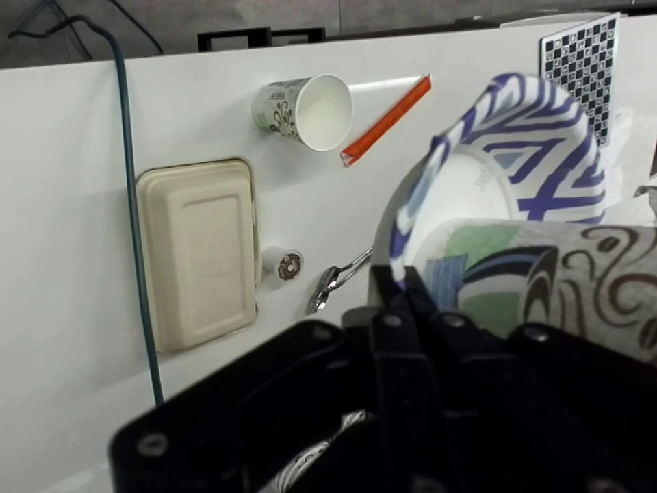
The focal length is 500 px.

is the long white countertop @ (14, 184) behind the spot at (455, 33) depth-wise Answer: no
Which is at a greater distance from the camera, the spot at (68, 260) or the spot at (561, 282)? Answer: the spot at (68, 260)
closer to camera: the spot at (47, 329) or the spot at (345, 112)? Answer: the spot at (47, 329)
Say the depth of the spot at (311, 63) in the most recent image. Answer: about 682 mm
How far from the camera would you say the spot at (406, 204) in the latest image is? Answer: about 159 mm
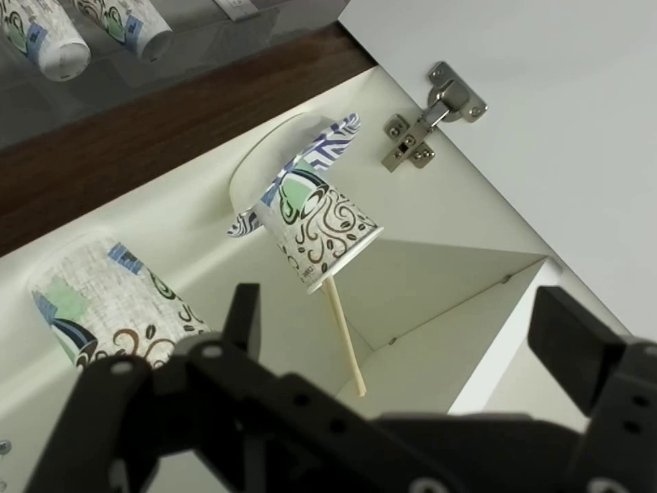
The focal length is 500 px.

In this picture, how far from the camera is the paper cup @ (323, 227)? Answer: about 409 mm
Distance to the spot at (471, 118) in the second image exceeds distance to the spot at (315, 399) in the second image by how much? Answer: about 351 mm
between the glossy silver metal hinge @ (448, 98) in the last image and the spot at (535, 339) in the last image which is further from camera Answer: the glossy silver metal hinge @ (448, 98) in the last image
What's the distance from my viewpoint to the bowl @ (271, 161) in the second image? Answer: about 413 mm
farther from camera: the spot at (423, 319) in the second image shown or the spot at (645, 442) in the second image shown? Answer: the spot at (423, 319) in the second image shown
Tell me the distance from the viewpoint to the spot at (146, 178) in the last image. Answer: about 301 mm
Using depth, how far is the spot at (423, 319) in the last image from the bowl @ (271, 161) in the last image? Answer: about 298 mm
